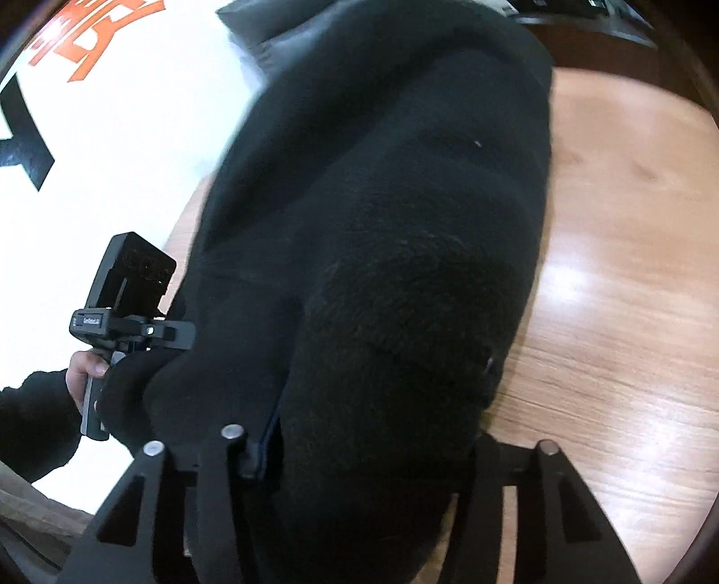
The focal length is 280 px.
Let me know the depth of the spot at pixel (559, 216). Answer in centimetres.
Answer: ~13.4 cm.
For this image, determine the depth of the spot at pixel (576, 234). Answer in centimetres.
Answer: ~12.4 cm.
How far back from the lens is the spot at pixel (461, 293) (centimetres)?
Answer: ~8.2 cm.
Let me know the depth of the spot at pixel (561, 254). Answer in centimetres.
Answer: ~12.8 cm.
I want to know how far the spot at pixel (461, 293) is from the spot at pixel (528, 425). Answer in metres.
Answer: ~0.086 m.
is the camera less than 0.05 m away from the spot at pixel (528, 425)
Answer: No.
